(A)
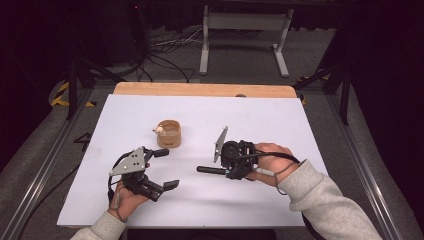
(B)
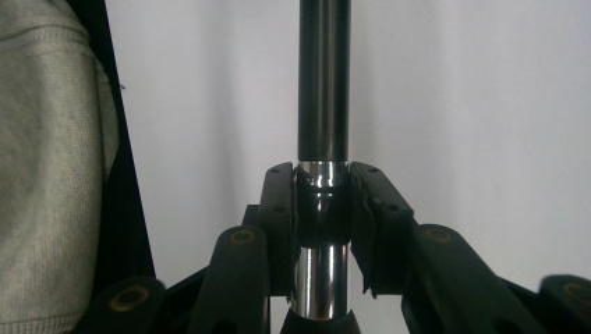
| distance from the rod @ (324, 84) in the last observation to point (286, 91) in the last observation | 0.110 meters |
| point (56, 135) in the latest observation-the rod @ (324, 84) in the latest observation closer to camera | the rod @ (324, 84) in the latest observation |
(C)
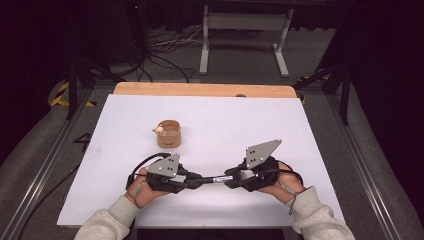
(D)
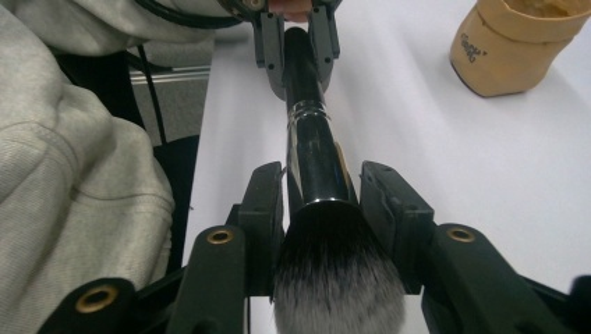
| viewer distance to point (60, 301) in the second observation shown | 0.210 meters |
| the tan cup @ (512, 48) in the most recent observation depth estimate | 0.233 meters |
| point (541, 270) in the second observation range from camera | 0.222 meters |
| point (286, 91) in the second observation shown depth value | 0.196 meters |
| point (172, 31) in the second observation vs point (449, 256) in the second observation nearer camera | point (449, 256) in the second observation |
